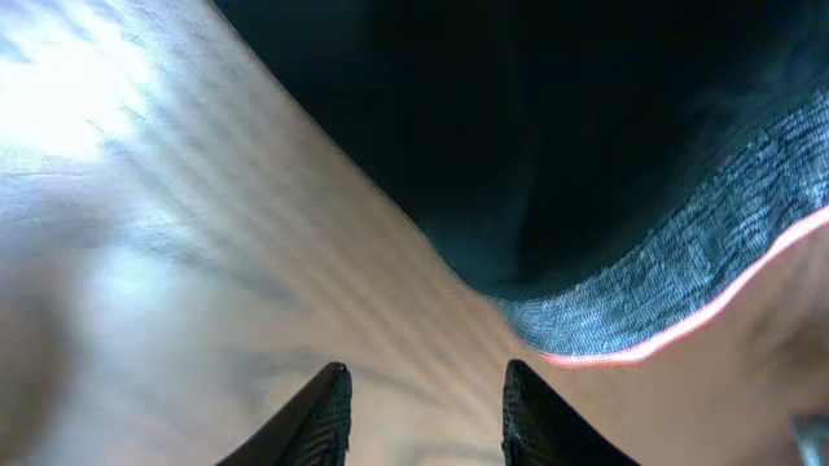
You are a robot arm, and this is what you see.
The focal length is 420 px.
Up or down, in the image from the gripper's camera, to point the fingers at the black trousers at pixel (518,130)?
=> up
Where is the grey-flecked waistband at pixel (700,260) left-right relative to the gripper fingers, and how far, in centimeters?
=> right 8
How much left-right adjustment before the fingers are lined up with the black trousers at pixel (518,130), in centimeters?
=> right 3
